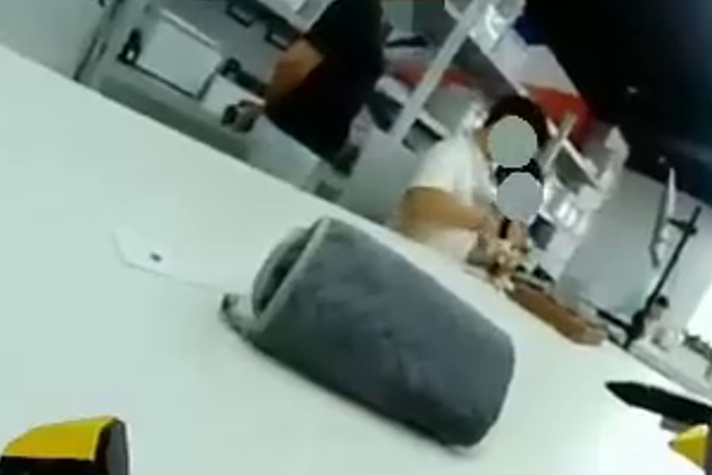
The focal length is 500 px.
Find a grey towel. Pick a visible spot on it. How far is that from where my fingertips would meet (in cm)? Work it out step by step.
Where the fingertips would meet: at (403, 399), depth ≈ 12.4 cm
Grey towel: at (339, 310), depth ≈ 31.4 cm
Forward = object depth − fingertip depth = 31.4 − 12.4 = 19.0 cm
Right of the fingertips ≈ -4.5 cm
Down from the fingertips ≈ 1.7 cm
Total distance = √(forward² + right² + down²) = √(19.0² + (-4.5)² + 1.7²) = 19.6 cm
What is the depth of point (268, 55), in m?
2.684
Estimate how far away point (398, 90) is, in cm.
268.6
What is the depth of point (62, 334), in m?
0.191
